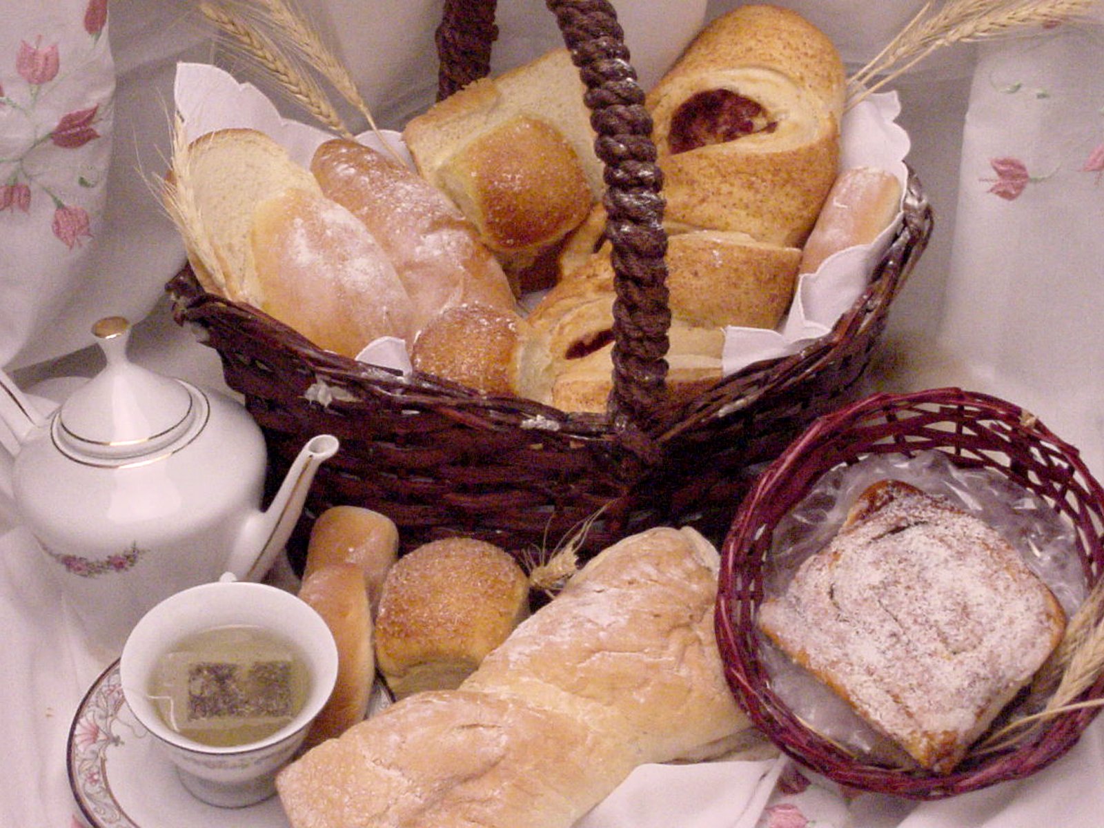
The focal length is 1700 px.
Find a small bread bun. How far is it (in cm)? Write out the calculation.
Pixel: (412, 230)
Endpoints: (323, 143), (511, 309)
Span in pixels = √((511 - 323)² + (309 - 143)²) = 251 px
True span ≈ 12.6 cm
Distance = focal length · true span / span in pixels = 1700 · 12.6 / 251 = 85.3 cm
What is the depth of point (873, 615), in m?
0.707
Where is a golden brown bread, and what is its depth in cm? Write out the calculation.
Pixel: (916, 622)
Endpoints: (813, 555), (1022, 686)
Span in pixels = √((1022 - 813)² + (686 - 555)²) = 247 px
True span ≈ 10.2 cm
Distance = focal length · true span / span in pixels = 1700 · 10.2 / 247 = 70.2 cm
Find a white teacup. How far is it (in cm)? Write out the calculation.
Pixel: (223, 610)
Endpoints: (223, 805), (232, 577)
Span in pixels = √((232 - 223)² + (805 - 577)²) = 228 px
True span ≈ 9.6 cm
Distance = focal length · true span / span in pixels = 1700 · 9.6 / 228 = 71.6 cm
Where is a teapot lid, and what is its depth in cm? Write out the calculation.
Pixel: (124, 406)
Endpoints: (54, 433), (185, 383)
Span in pixels = √((185 - 54)² + (433 - 383)²) = 140 px
True span ≈ 6.1 cm
Distance = focal length · true span / span in pixels = 1700 · 6.1 / 140 = 74.1 cm
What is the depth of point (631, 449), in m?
0.726
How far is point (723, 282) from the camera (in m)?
0.819
